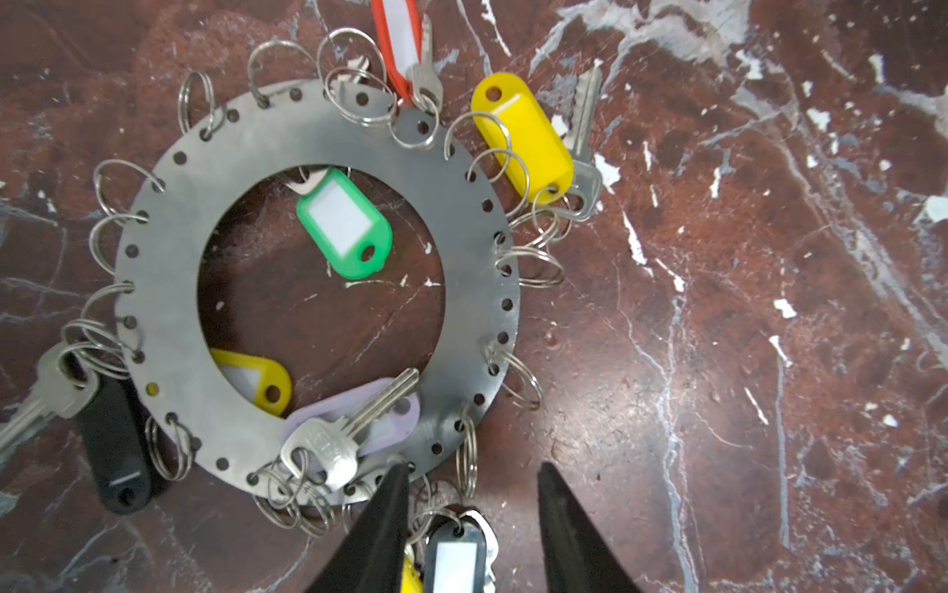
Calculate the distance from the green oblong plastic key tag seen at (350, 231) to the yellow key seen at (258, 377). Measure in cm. 6.3
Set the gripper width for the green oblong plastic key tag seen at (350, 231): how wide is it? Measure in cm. 2.2
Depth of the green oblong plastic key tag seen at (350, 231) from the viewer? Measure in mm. 109
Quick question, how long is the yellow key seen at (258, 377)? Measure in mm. 32
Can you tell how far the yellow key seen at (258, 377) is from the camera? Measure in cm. 12.2
